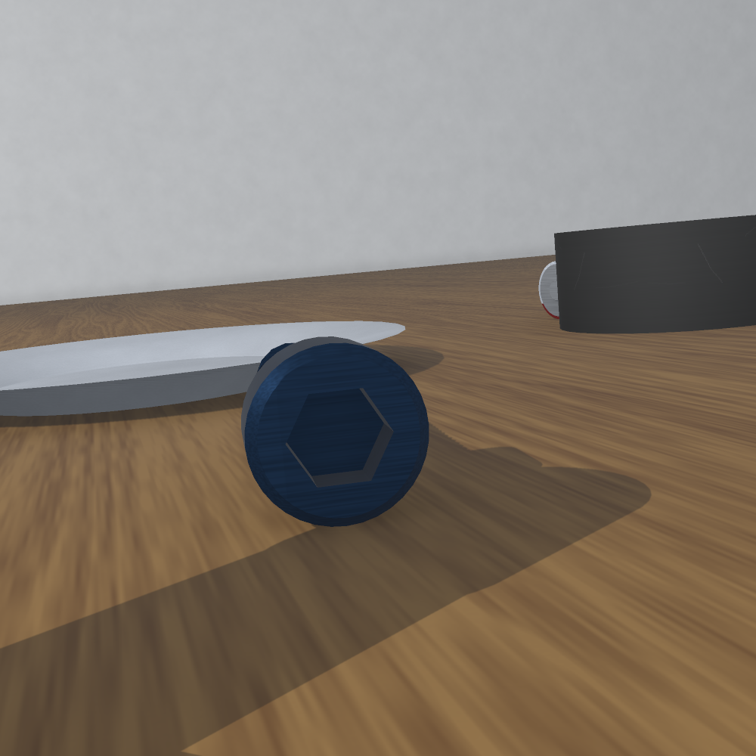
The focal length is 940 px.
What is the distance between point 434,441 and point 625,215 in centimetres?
298.4

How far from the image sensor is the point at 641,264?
1.369 feet

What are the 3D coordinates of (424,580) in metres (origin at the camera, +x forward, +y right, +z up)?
(0.129, 0.006, -0.028)

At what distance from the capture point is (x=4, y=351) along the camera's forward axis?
446 millimetres

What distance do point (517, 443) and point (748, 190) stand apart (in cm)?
326.7

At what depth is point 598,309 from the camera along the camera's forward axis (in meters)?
0.435

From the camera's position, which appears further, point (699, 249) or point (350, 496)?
point (699, 249)

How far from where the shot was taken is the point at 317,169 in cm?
273.9

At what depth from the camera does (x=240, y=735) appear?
91mm

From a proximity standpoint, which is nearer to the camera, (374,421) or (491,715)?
(491,715)

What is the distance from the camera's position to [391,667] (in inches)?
4.04

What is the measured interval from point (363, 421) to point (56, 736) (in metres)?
0.081

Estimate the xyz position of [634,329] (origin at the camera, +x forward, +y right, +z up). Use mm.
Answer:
(424, 115, 22)

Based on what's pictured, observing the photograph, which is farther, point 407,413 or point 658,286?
point 658,286

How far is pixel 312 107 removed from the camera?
271.8 centimetres

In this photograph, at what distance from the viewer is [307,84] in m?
2.707

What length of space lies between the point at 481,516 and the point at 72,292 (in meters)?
2.577
